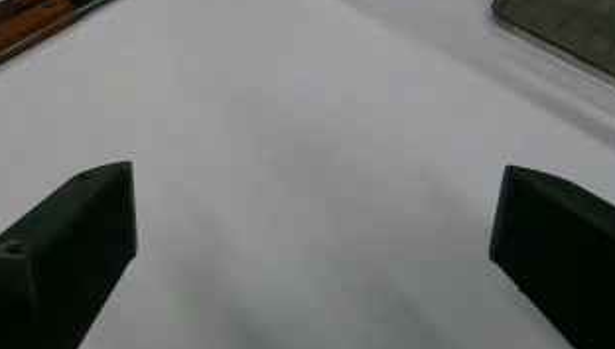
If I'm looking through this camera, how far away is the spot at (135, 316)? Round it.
0.12 m

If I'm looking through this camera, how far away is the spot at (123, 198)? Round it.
0.08 m

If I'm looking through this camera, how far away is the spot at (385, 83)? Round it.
0.18 m

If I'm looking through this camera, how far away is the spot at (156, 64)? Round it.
0.18 m

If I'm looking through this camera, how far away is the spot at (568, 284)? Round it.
0.08 m

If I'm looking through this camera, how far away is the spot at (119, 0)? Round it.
0.21 m

